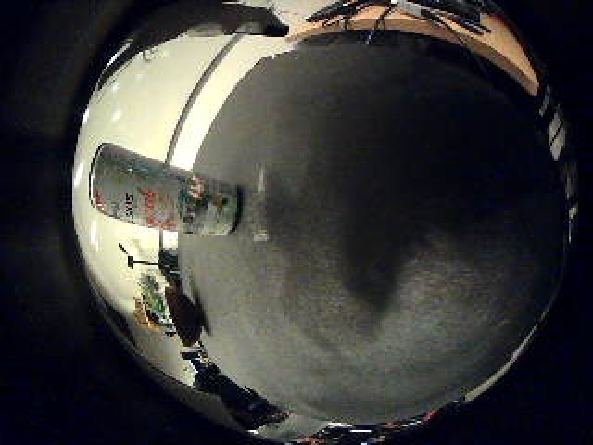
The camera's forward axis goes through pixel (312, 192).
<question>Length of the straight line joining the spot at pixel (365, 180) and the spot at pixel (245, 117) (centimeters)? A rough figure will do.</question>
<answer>23 cm</answer>
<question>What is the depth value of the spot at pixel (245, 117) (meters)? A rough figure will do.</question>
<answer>0.20 m</answer>
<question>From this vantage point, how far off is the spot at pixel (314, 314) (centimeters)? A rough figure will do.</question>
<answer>7 cm</answer>
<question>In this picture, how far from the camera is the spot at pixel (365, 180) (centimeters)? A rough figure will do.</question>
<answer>7 cm</answer>
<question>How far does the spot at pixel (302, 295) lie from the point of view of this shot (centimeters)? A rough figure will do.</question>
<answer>8 cm</answer>
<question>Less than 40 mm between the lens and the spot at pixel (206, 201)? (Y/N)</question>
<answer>N</answer>
